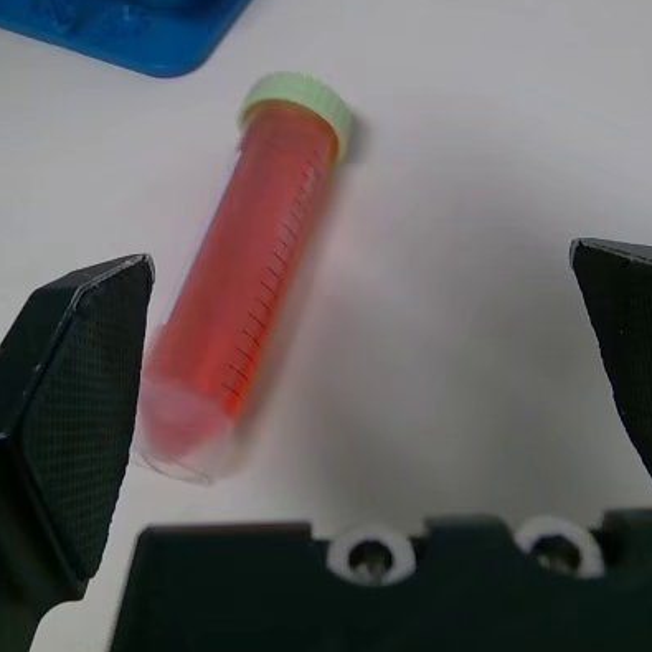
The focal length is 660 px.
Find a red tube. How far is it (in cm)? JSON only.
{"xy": [258, 286], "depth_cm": 16.5}
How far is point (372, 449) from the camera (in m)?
0.166
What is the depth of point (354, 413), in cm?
17.1
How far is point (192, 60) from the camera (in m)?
0.229
